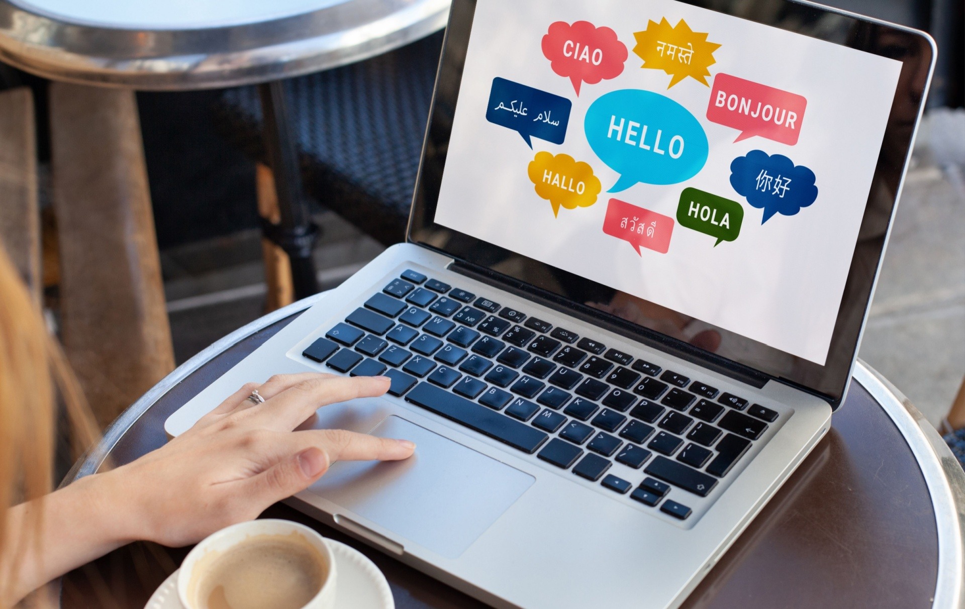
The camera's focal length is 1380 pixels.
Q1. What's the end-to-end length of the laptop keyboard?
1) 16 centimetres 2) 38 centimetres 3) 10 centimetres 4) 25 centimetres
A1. 4

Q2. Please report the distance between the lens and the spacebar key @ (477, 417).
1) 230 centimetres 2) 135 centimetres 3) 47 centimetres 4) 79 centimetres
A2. 4

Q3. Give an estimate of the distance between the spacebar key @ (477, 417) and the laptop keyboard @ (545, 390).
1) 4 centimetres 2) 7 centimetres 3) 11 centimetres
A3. 1

